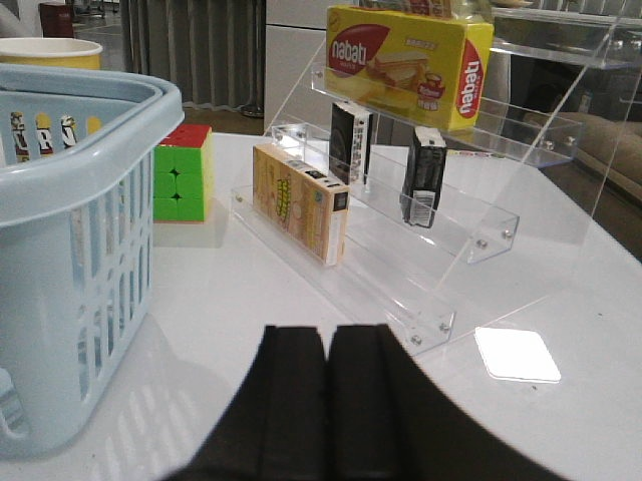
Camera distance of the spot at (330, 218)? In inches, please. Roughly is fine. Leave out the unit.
18
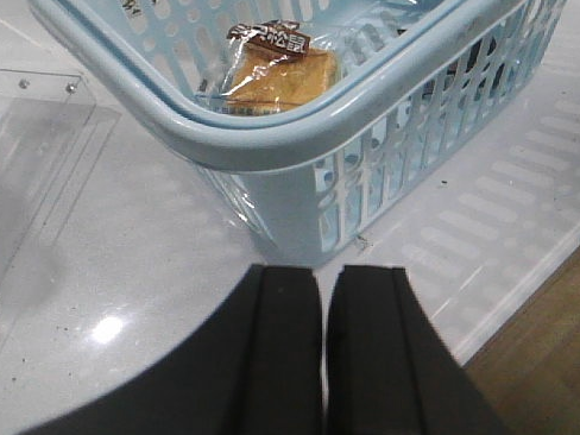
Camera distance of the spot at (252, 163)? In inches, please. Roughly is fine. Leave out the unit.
9
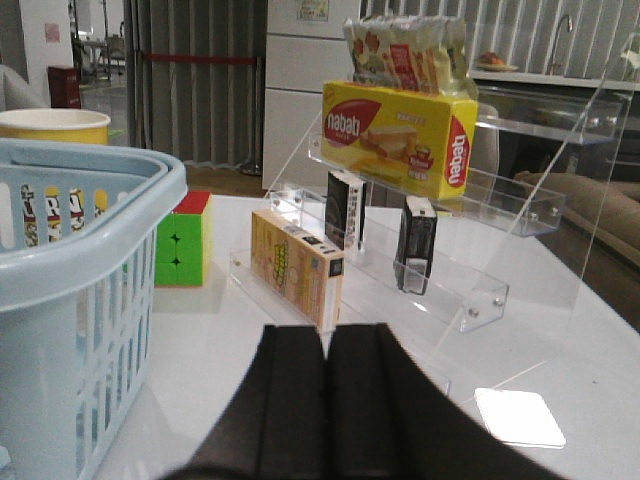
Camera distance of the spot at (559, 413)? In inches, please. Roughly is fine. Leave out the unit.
16
